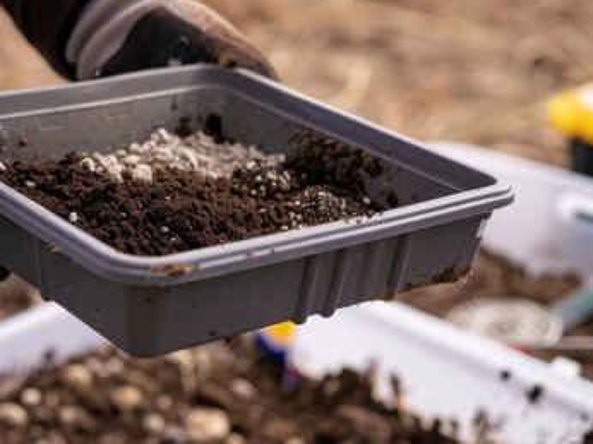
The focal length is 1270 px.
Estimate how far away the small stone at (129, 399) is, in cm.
212.9
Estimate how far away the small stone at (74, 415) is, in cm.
209.0
